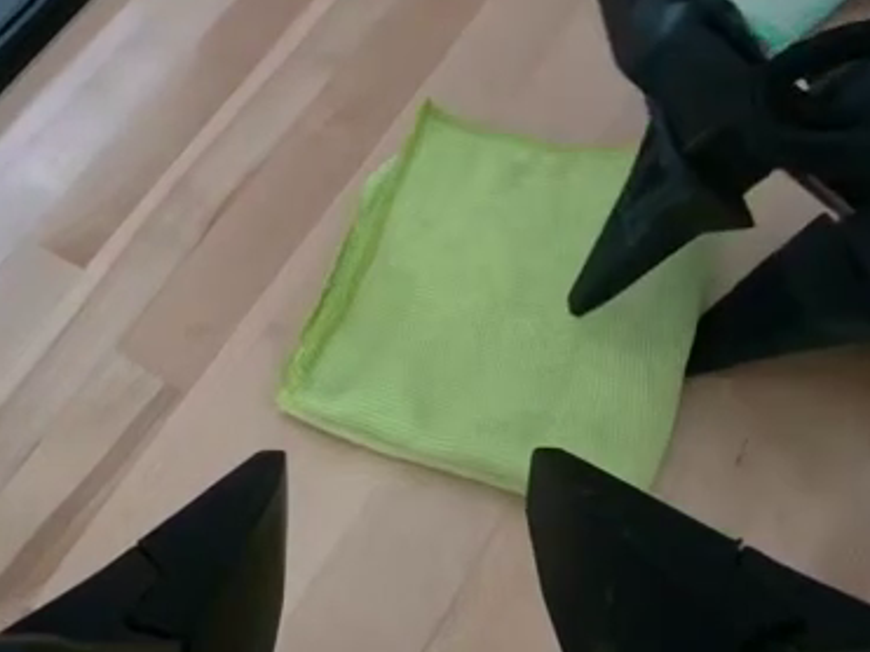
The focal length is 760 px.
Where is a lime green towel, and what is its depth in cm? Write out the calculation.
Position in the image: (449, 371)
Edges: (340, 253), (686, 355)
Size in pixels = sqrt((686 - 340)^2 + (355 - 253)^2) = 361 px
Real size ≈ 14.9 cm
Depth = focal length * real size / size in pixels = 760 * 14.9 / 361 = 31.4 cm
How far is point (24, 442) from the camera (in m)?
0.343
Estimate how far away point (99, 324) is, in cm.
36.3
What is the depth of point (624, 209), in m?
0.259
